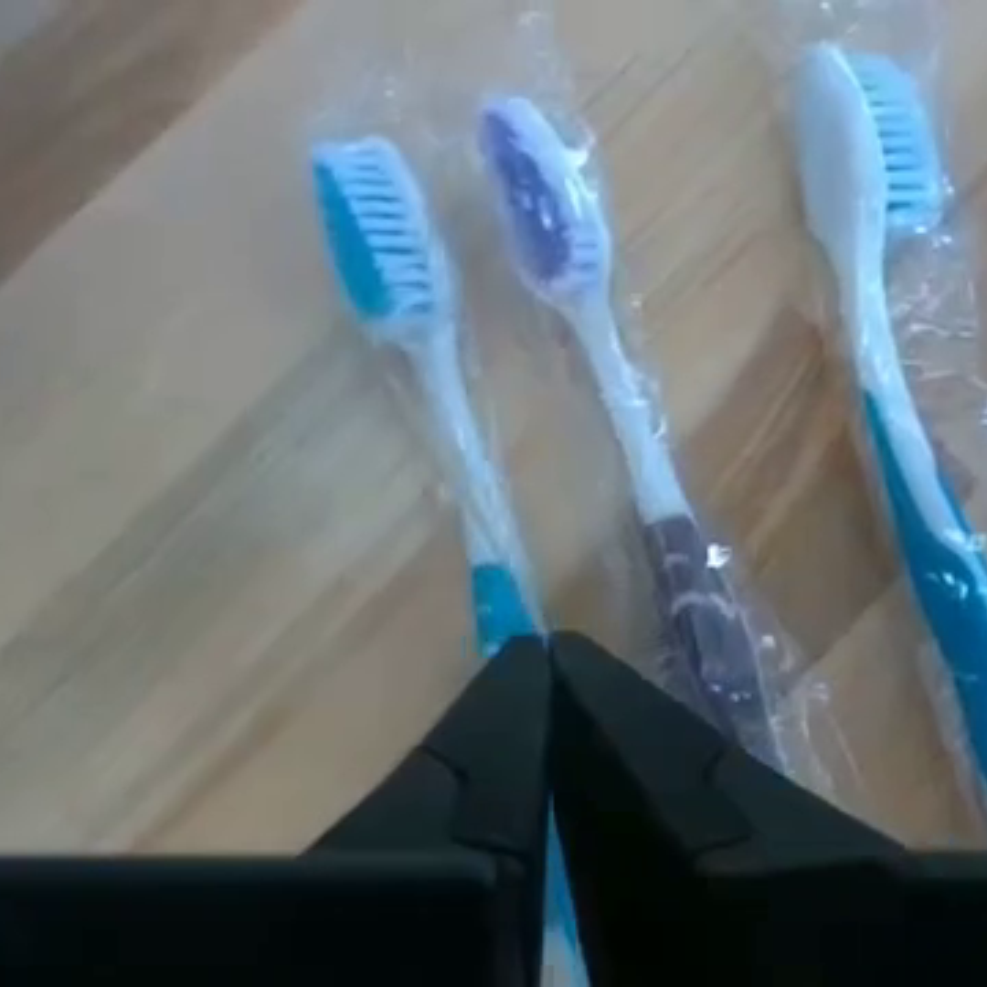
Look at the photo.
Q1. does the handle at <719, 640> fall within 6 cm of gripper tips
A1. Yes.

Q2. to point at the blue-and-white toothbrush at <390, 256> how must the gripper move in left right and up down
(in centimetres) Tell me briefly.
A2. Shift it 2.1 cm left and 4.5 cm up.

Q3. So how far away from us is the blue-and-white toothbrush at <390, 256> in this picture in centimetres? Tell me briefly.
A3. The depth is 12.2 cm.

